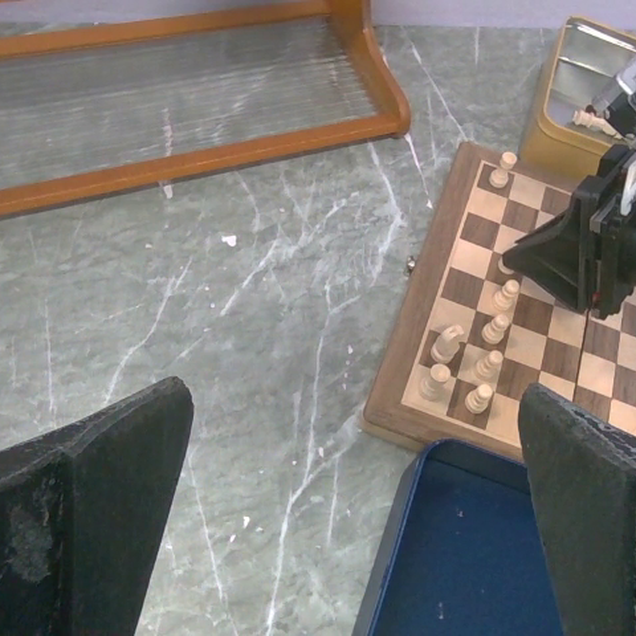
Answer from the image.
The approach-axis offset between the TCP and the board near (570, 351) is 0.184m.
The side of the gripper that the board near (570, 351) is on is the right.
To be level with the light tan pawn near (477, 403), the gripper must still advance 0.130m.
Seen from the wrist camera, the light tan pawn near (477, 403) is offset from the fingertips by 0.076m right.
